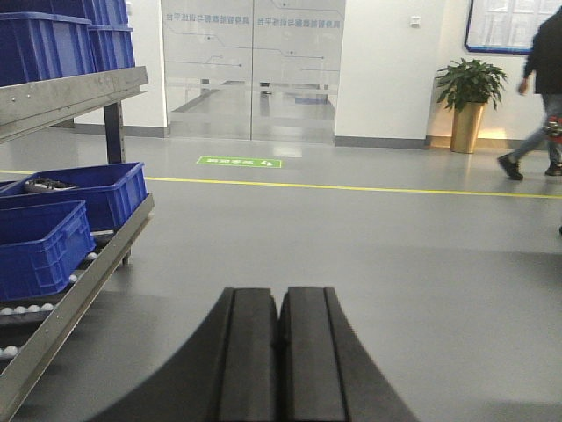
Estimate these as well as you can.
The rack at (x=87, y=292) sits 1.24 m from the camera.
The depth of the surface at (x=223, y=195) exceeds that of the surface at (x=529, y=317) by 1.25 m.
Looking through the camera, the surface at (x=498, y=323) is about 1.69 m away.
Measured from the camera, the closer of the surface at (x=205, y=292) and the surface at (x=304, y=176) is the surface at (x=205, y=292).
Of the two, the surface at (x=113, y=349) and the surface at (x=41, y=178), the farther is the surface at (x=41, y=178).
distance from the rack at (x=87, y=292) to the surface at (x=113, y=349) is roughly 0.34 m
